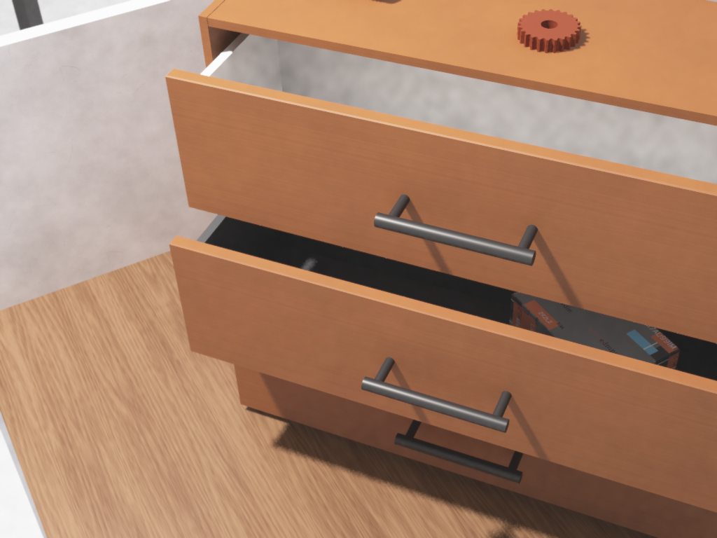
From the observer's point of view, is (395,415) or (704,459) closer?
(704,459)

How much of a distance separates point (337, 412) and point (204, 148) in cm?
32.4

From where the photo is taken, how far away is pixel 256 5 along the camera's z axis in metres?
0.889

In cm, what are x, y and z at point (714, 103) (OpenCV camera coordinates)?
(24.7, -11.5, 76.1)

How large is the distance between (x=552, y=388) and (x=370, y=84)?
0.317 m

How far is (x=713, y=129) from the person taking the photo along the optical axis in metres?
0.854

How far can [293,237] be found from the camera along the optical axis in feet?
3.531

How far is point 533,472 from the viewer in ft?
3.278

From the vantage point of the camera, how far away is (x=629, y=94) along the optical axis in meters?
0.773

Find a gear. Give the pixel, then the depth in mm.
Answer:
(548, 31), 820 mm

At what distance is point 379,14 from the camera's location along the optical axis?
871mm

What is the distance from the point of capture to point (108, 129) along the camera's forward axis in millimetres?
1182

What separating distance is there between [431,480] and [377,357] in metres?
0.220

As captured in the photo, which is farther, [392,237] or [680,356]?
[680,356]

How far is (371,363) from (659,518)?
301 millimetres

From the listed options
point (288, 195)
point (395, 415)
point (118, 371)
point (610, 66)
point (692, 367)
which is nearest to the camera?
point (610, 66)

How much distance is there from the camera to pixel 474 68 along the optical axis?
0.806 metres

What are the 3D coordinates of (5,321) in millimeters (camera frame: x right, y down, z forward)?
(-400, 60, 1241)
